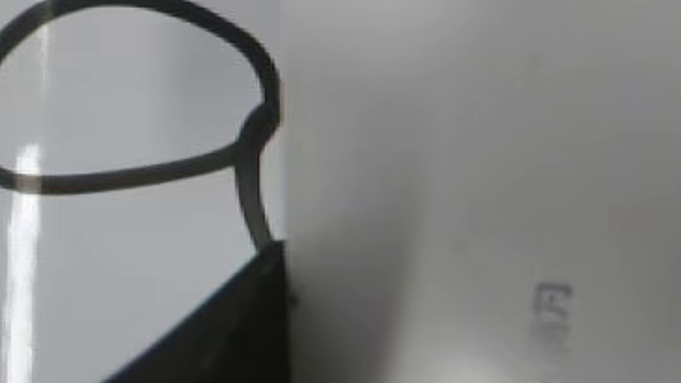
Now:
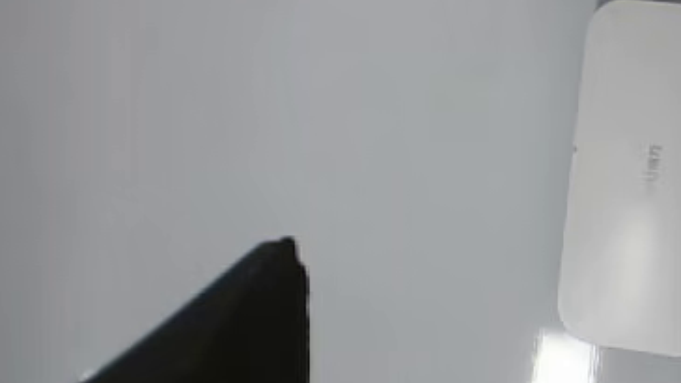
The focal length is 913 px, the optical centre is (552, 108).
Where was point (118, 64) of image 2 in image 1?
out of view
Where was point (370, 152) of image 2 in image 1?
out of view
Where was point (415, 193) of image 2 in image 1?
out of view
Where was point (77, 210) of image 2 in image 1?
out of view
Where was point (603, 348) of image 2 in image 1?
out of view
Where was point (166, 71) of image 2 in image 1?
out of view
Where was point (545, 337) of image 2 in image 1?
out of view
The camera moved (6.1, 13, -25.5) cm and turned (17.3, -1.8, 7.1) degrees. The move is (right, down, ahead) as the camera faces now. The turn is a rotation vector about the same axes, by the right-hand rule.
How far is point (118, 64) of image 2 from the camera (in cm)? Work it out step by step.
Same point in image 1: out of view, so can't triangulate
Depth by eye ≈ 40.2 cm
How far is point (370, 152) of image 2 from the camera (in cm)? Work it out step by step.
Same point in image 1: out of view, so can't triangulate
Depth by eye ≈ 38.8 cm
